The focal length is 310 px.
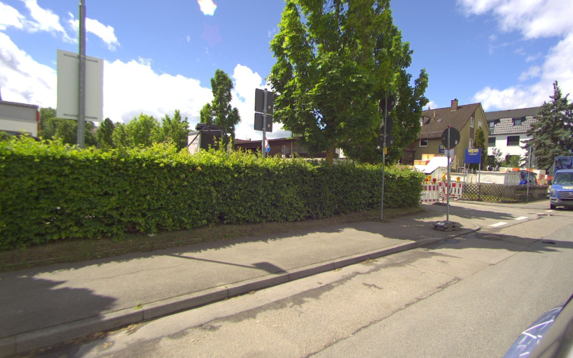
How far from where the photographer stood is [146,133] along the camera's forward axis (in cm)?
4169

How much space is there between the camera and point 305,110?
885cm

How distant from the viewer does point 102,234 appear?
562 cm

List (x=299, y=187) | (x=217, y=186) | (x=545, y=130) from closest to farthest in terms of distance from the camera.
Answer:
(x=217, y=186) → (x=299, y=187) → (x=545, y=130)

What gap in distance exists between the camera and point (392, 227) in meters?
8.65

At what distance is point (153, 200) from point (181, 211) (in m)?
0.60

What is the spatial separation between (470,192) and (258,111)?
17.1 metres

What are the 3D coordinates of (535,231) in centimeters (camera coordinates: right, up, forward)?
(722, -147, 915)

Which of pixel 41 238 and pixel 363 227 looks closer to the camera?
pixel 41 238

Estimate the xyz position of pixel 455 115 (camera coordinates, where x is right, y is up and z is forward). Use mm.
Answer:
(21689, 7828, 40382)

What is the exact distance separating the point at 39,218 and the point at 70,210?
0.43 meters

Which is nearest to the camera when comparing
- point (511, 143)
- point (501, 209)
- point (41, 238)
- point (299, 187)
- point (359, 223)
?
point (41, 238)

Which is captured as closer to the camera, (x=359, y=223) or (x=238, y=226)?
(x=238, y=226)

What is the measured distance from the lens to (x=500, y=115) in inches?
1942

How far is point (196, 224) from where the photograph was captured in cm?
663

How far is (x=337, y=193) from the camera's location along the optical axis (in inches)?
377

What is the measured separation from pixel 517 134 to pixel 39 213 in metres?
57.4

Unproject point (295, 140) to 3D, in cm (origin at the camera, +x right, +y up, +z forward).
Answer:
(30, 117, 991)

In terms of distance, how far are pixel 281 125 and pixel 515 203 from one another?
54.6 ft

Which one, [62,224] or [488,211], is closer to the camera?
[62,224]

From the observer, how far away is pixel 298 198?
27.6 ft

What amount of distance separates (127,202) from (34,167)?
144 cm

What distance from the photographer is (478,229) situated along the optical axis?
9270mm
